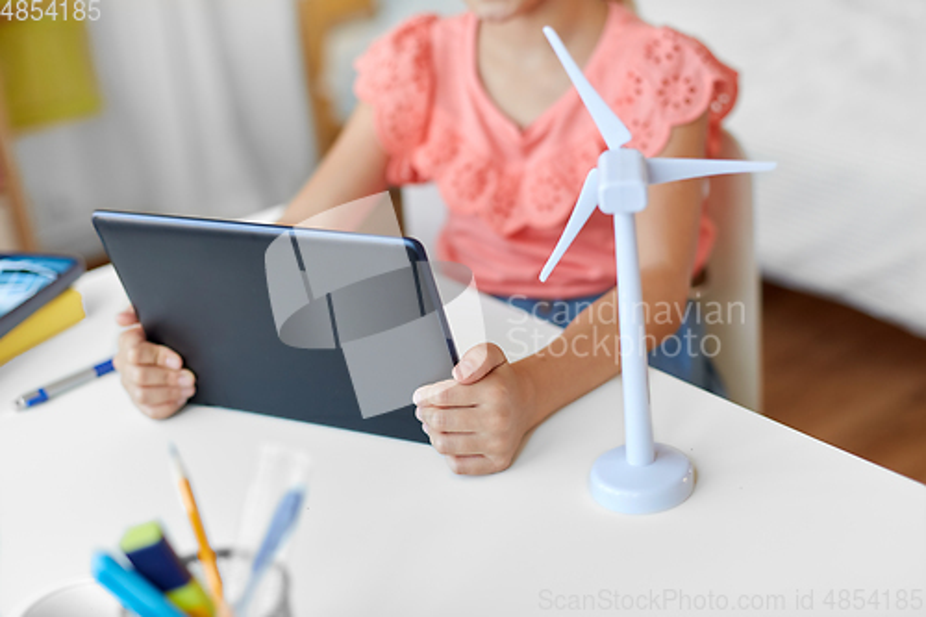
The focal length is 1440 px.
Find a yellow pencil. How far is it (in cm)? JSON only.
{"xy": [199, 530], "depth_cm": 70.1}
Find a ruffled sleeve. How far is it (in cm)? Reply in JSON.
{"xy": [400, 91], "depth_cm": 130.3}
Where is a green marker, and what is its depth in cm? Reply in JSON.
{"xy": [165, 569], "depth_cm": 68.2}
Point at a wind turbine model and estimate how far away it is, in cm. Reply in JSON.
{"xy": [626, 199], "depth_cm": 79.5}
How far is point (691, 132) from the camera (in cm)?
118.0
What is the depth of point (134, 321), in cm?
101.6
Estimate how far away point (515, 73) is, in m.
1.278
